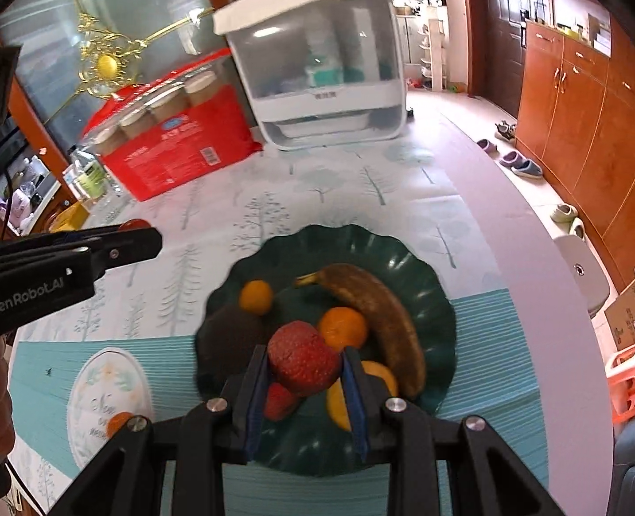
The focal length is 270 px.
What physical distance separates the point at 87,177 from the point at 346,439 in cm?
78.0

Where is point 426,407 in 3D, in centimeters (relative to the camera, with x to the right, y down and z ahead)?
(8.4, 11.0, 17.0)

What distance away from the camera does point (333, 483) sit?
16.2 centimetres

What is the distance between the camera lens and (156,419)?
0.214 meters

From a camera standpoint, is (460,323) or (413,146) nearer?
(460,323)

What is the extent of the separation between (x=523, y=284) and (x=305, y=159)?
37.0cm

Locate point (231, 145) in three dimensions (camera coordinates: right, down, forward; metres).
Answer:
(-0.154, -0.209, 0.447)

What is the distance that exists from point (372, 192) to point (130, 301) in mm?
379

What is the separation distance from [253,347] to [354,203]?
22.7cm

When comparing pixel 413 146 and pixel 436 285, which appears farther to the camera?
pixel 413 146

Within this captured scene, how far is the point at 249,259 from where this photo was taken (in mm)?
288

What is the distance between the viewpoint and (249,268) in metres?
0.283

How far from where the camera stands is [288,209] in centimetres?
36.3

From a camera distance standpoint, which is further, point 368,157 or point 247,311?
point 368,157

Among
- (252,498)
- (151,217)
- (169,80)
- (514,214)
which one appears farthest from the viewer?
(151,217)

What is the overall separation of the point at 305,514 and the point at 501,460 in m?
0.194

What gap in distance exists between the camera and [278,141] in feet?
1.483

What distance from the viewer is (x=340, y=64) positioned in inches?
13.28

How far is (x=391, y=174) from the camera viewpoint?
37.1 centimetres

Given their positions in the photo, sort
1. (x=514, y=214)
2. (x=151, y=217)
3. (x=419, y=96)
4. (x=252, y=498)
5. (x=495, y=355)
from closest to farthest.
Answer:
(x=252, y=498), (x=495, y=355), (x=514, y=214), (x=151, y=217), (x=419, y=96)

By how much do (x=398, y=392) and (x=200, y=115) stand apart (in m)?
0.466

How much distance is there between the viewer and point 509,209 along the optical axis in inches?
11.75

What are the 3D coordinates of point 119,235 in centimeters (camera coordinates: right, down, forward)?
(-10.1, -1.4, 11.2)
